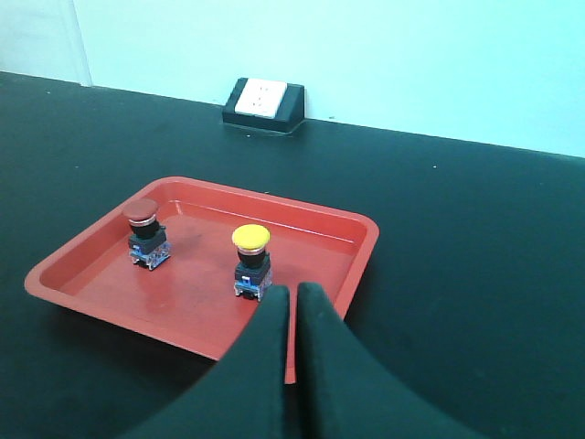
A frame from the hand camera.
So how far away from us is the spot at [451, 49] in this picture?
76.6 cm
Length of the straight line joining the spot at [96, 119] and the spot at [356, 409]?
98.7 cm
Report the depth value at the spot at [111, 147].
81.9 cm
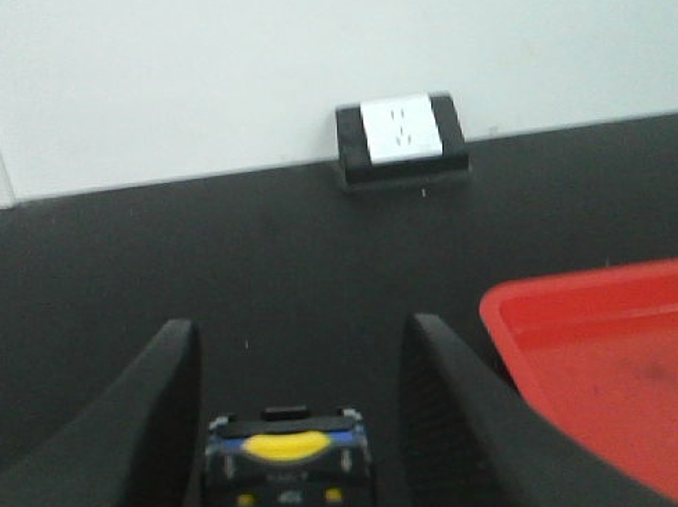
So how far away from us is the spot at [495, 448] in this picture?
8.0 cm
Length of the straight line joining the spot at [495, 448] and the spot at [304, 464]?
4.0 cm
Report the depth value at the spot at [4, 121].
81.3 cm
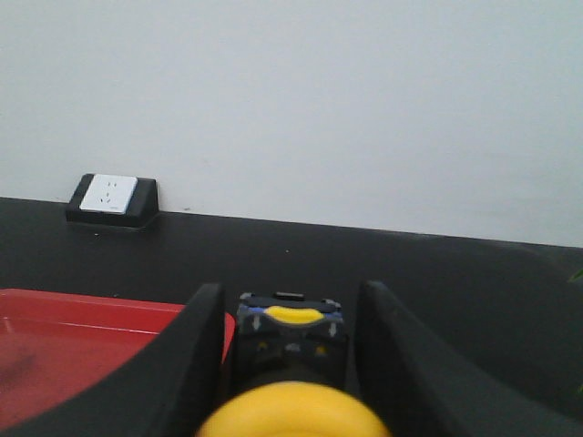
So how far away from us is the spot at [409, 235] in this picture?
87.0 cm
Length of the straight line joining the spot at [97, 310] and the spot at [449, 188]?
62.9 cm
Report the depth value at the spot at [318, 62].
78.2 cm
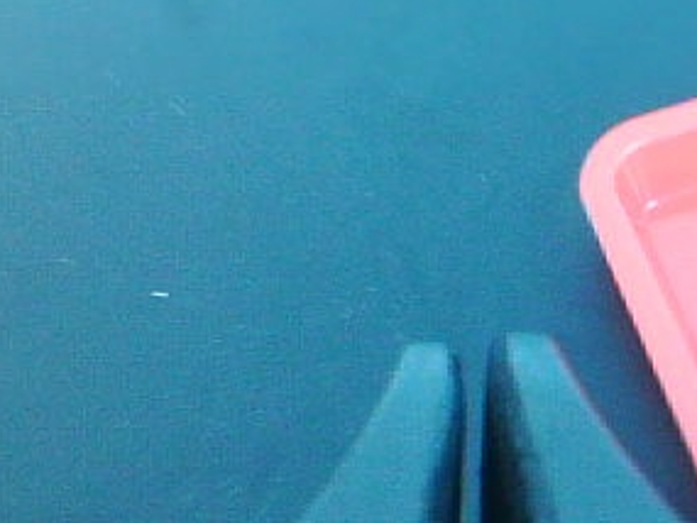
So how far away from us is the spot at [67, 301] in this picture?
55.6 cm
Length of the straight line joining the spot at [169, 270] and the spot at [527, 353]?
44.5 cm
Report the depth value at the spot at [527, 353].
11.8 cm
